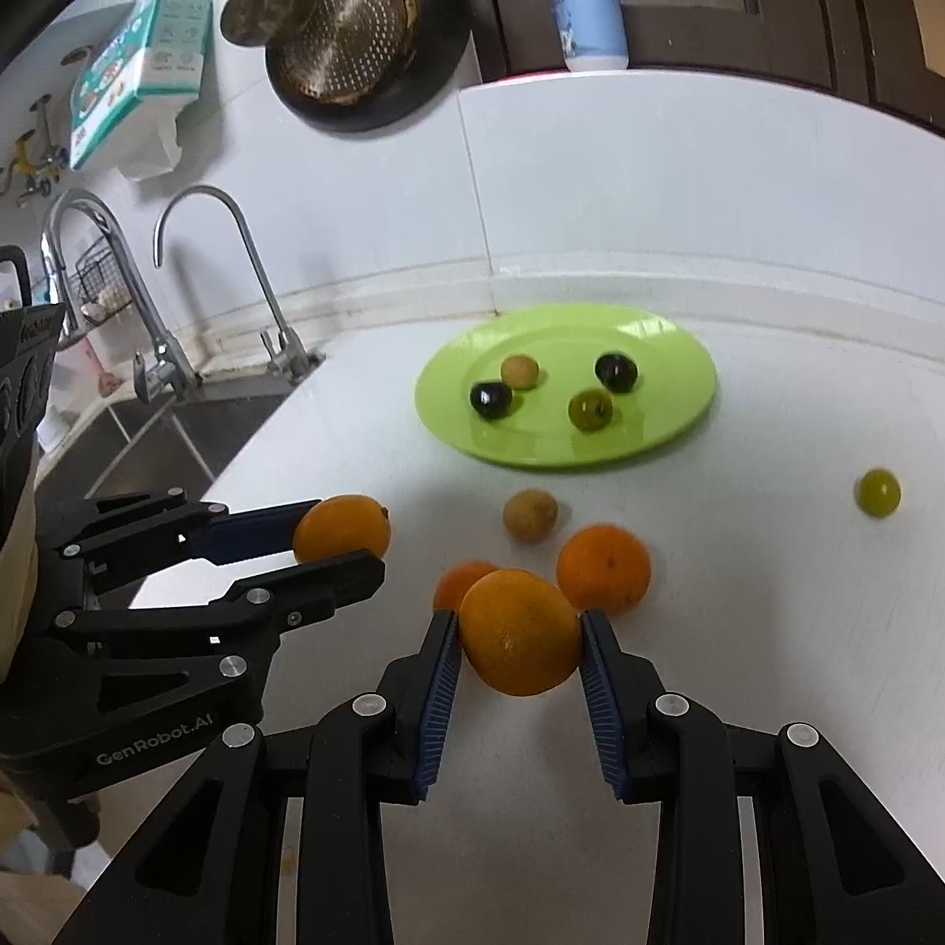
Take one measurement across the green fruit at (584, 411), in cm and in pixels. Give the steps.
Actual size ≈ 2.7 cm
Edge pixels: (568, 415), (612, 406)
Size in the image = √((612 − 568)² + (415 − 406)²) = 45 px
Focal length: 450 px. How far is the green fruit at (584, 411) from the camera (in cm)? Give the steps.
Depth = focal length × actual size / size in the image = 450 × 2.7 / 45 = 27.0 cm
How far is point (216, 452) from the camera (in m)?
0.573
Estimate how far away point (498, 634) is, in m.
0.105
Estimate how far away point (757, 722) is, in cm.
14.9
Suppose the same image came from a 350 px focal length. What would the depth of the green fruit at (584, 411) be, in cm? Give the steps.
Depth = focal length × actual size / size in the image = 350 × 2.7 / 45 = 21.0 cm
